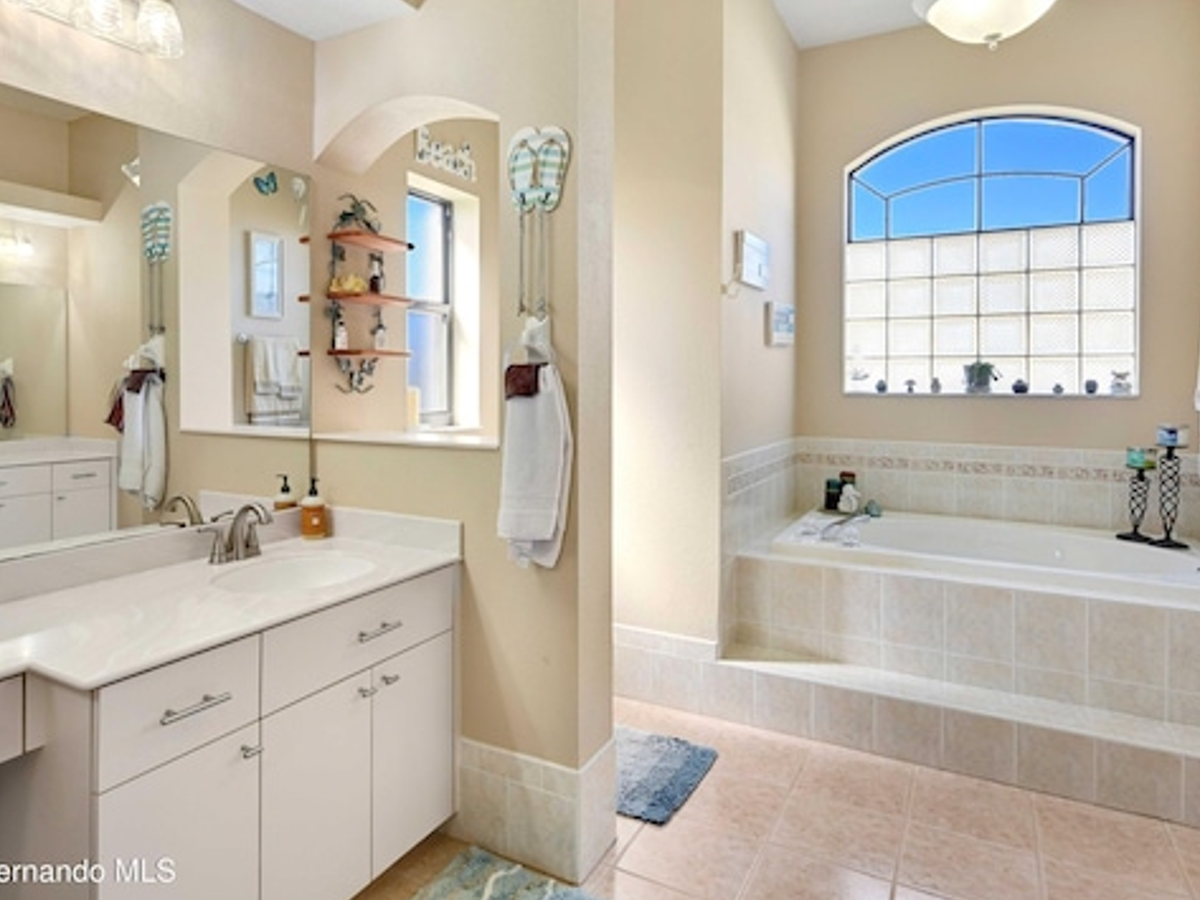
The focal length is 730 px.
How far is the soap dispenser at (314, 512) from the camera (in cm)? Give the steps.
Endpoints: (312, 476), (316, 539)
Actual span ~ 20.9 cm
Apparent span = sqrt((316 - 312)**2 + (539 - 476)**2) = 63 px
Depth = focal length * actual span / apparent span = 730 * 20.9 / 63 = 242.2 cm
